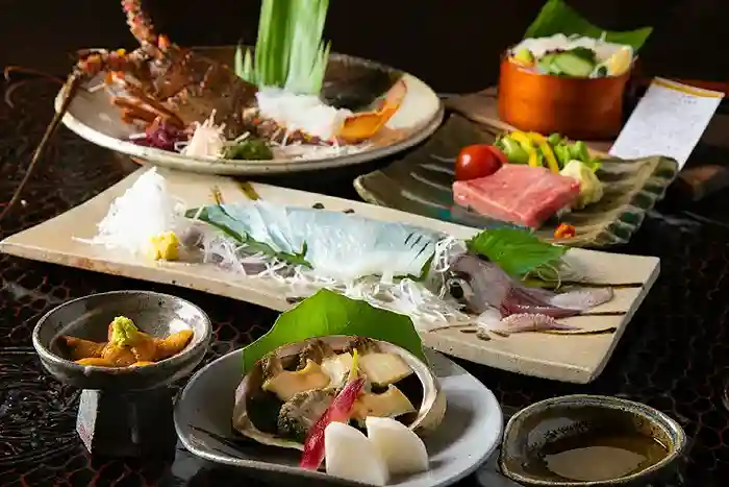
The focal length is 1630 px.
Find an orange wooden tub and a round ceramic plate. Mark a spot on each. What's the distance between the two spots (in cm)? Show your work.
Orange wooden tub: at (560, 102), depth ≈ 128.9 cm
Round ceramic plate: at (336, 93), depth ≈ 138.9 cm
Gap across the image ≈ 17.9 cm
Depth gap = 138.9 - 128.9 = 10.0 cm
Distance = √(gap across the image² + depth gap²) = √(17.9² + 10.0²) = 20.5 cm
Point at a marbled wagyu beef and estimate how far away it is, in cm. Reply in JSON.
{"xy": [518, 194], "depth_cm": 116.3}
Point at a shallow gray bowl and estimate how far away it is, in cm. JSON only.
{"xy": [97, 326], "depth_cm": 87.7}
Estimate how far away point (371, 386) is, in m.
0.842
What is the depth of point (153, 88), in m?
1.269
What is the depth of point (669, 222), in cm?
114.8
